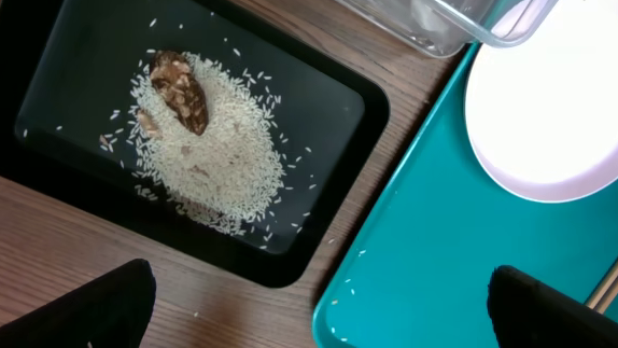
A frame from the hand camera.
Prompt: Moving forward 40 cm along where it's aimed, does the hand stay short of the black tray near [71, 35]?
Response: Nope.

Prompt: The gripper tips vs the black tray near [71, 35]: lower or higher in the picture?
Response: Lower.

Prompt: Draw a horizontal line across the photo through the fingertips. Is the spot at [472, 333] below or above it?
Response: Below.

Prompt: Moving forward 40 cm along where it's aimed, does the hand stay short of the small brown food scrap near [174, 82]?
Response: Nope.

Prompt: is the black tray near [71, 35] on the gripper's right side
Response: Nope.

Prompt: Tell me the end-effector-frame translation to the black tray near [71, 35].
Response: Left by 193 mm, up by 38 mm, forward by 207 mm.

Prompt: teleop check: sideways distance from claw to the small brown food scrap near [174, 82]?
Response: Left by 110 mm.

